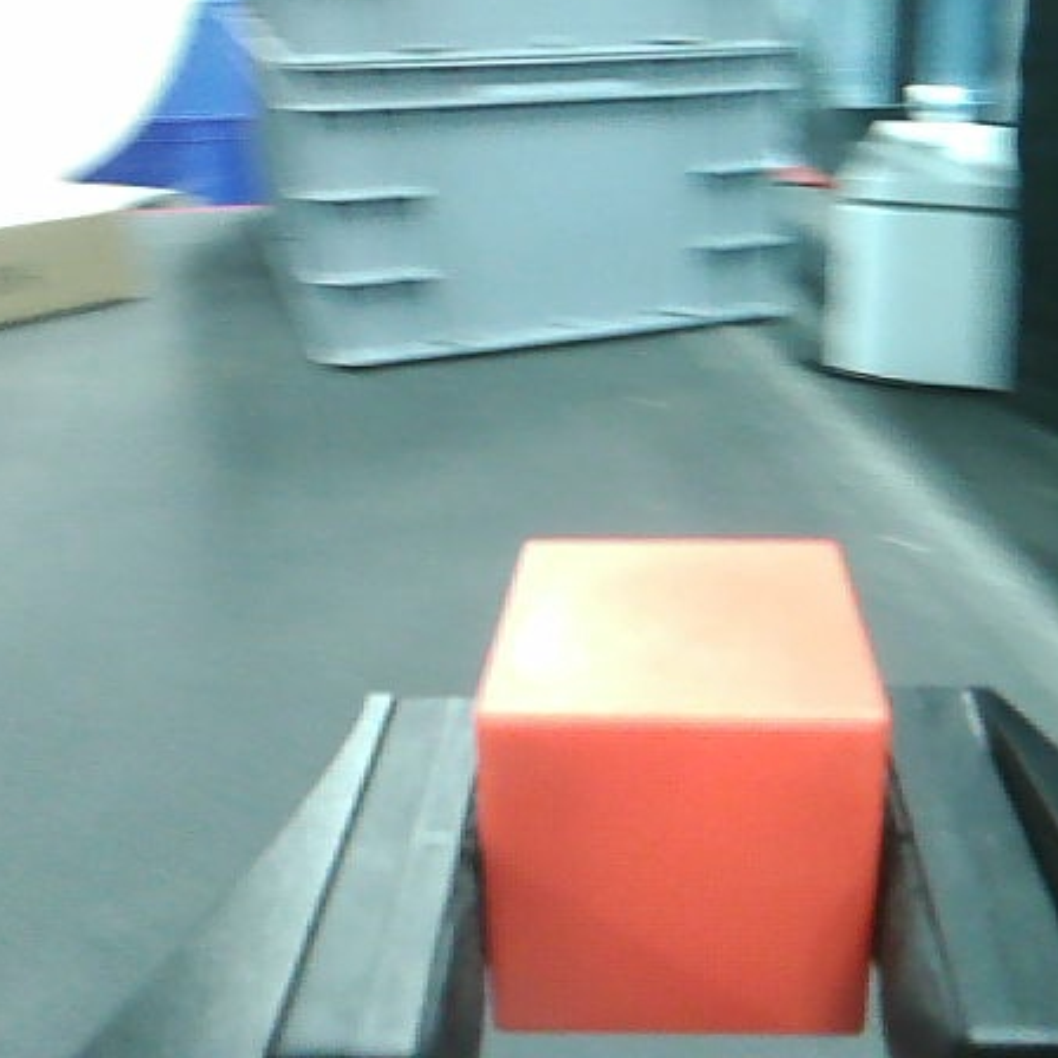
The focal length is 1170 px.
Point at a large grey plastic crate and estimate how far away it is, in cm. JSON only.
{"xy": [513, 149], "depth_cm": 90.4}
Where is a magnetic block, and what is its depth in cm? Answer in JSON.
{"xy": [683, 858], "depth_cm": 9.5}
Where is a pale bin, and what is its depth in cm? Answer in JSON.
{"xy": [924, 268], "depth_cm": 86.5}
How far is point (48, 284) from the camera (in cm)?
107.1
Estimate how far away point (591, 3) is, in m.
0.884
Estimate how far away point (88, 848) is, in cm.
43.0
